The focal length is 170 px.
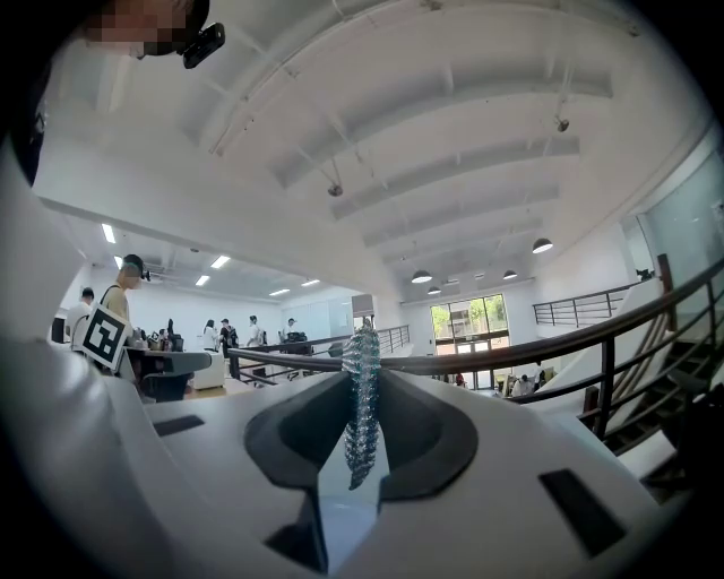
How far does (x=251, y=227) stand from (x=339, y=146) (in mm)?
1723

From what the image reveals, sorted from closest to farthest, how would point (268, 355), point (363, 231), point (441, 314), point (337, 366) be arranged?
point (337, 366)
point (268, 355)
point (363, 231)
point (441, 314)

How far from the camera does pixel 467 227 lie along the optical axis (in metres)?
4.088

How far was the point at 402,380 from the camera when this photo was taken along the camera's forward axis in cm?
8.4

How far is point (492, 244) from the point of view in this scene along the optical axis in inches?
179.24

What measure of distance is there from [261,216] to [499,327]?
746.1 centimetres

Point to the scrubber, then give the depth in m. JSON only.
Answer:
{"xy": [360, 399], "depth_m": 0.094}

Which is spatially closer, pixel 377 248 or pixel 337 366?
pixel 337 366

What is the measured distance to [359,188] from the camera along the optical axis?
10.236 feet

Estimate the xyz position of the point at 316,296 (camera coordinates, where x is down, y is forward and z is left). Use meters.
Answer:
(0.313, 6.280, 1.792)

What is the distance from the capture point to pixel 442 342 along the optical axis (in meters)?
6.048

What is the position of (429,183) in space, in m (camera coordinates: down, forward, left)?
(-1.958, 2.781, -1.221)

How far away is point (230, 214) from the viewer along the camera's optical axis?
1828mm

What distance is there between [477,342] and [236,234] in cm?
736.9

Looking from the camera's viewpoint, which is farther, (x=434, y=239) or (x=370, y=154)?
(x=434, y=239)

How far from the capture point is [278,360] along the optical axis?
115.5 centimetres

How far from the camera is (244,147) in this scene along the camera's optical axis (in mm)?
1727

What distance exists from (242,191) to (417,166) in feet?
9.638
